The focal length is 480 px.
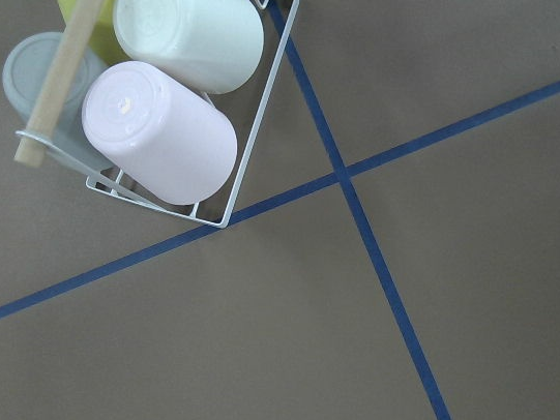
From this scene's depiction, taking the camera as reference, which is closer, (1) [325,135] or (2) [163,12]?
(2) [163,12]

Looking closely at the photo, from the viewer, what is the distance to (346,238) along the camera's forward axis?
40.2 centimetres

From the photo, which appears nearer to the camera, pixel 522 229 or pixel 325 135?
pixel 522 229

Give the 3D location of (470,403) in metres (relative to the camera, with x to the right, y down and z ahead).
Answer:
(0.146, 0.149, 0.360)

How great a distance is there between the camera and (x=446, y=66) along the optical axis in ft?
1.372

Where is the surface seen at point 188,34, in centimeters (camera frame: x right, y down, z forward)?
(-5.4, -10.5, 29.3)

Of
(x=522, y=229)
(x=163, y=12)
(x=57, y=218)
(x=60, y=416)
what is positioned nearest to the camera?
(x=163, y=12)

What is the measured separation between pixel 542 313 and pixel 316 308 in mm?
176

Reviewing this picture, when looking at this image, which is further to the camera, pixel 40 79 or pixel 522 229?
pixel 522 229

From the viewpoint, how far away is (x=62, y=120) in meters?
0.294

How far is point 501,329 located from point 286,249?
0.596 ft

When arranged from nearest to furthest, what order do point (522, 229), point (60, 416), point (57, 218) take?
point (522, 229)
point (60, 416)
point (57, 218)

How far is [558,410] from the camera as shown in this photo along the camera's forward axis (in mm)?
350

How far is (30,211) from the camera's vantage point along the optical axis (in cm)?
45.5

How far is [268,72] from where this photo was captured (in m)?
0.443

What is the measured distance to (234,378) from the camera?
393 mm

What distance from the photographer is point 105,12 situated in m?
0.311

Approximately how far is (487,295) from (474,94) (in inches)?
6.66

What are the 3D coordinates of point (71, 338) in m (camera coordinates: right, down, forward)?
(-0.182, 0.113, 0.422)

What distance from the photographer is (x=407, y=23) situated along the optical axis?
43.2 cm

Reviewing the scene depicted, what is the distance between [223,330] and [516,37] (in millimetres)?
354

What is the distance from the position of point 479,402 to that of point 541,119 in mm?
234

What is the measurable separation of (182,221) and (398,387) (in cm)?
22.7
